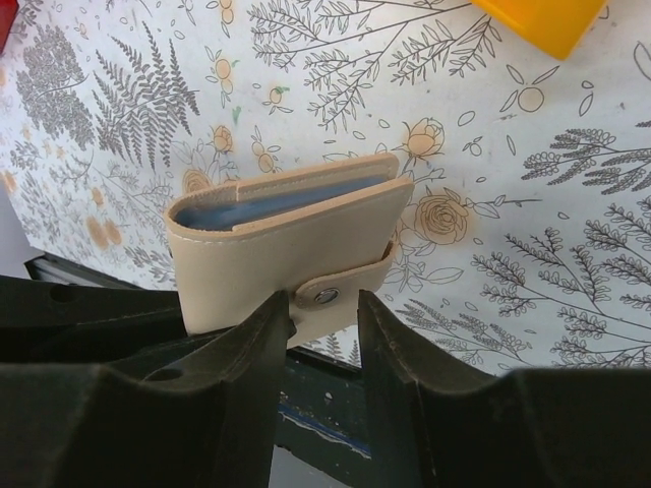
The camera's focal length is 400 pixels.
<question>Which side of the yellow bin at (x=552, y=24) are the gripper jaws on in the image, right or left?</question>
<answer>left</answer>
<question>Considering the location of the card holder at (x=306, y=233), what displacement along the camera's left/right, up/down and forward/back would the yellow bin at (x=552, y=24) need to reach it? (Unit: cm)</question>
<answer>left: 6.8; down: 5.7; forward: 1.2</answer>
